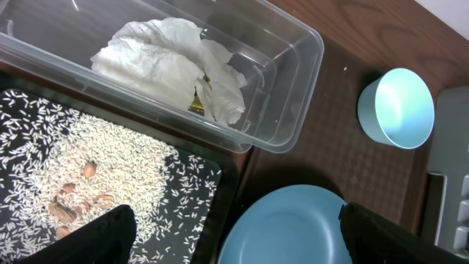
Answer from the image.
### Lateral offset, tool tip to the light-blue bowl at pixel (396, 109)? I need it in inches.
right 10.5 inches

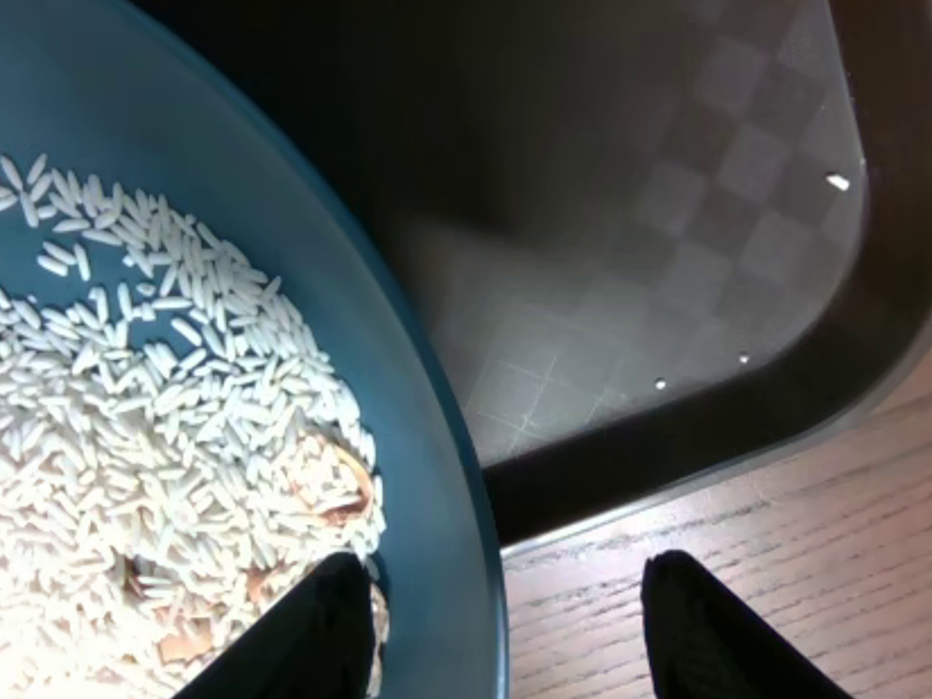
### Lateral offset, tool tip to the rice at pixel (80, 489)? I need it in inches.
left 3.0 inches

